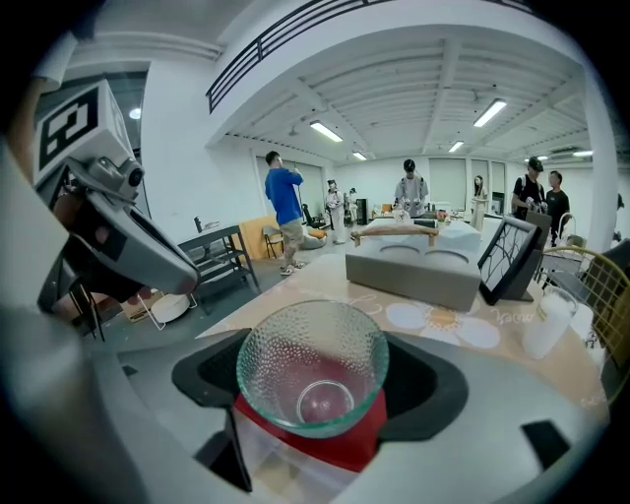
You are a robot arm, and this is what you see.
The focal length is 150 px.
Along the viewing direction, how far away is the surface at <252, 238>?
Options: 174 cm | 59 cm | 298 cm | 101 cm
298 cm
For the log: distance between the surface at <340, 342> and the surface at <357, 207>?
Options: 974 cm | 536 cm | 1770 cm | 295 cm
536 cm
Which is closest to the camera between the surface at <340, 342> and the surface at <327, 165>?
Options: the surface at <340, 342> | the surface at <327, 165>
the surface at <340, 342>
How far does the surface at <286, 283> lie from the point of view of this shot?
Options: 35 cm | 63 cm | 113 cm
35 cm
